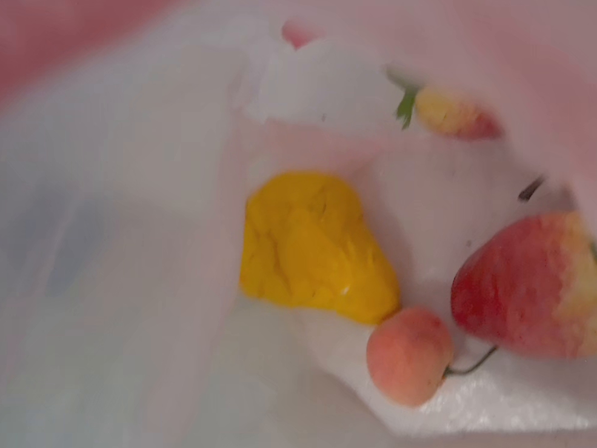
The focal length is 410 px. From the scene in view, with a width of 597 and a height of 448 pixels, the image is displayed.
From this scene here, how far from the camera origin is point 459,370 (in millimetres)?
170

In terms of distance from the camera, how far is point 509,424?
15.4 centimetres

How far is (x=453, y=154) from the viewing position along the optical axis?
0.195 metres

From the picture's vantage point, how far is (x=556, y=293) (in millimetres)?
124

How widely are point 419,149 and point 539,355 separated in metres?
0.114

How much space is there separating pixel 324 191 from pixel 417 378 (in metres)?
0.088

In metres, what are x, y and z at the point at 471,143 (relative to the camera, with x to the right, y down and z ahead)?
(0.088, -0.038, 0.191)

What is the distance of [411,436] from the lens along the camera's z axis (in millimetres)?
176

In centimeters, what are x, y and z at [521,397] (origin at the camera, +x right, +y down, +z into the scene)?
(9.4, 6.9, 15.3)

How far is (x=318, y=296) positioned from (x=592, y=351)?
0.362 ft

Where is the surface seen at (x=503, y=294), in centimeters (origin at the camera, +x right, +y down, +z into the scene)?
(7.6, 2.5, 13.6)

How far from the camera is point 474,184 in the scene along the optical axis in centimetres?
18.5

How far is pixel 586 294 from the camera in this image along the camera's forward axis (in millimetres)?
120

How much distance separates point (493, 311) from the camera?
0.458 feet

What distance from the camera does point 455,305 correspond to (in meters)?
0.159

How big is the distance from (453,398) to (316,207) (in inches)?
4.01

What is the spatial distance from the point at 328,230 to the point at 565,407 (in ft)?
0.397
